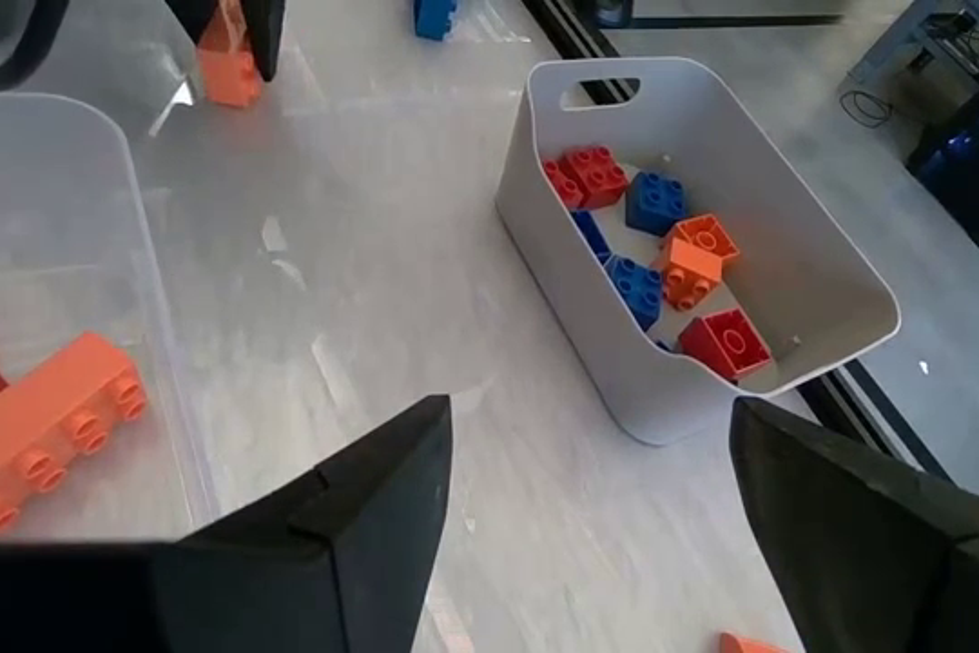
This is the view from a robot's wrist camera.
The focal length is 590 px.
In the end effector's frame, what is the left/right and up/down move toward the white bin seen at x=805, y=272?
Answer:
Shift 141mm right and 32mm down.
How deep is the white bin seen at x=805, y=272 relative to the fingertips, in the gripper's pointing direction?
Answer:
Estimated 223mm.
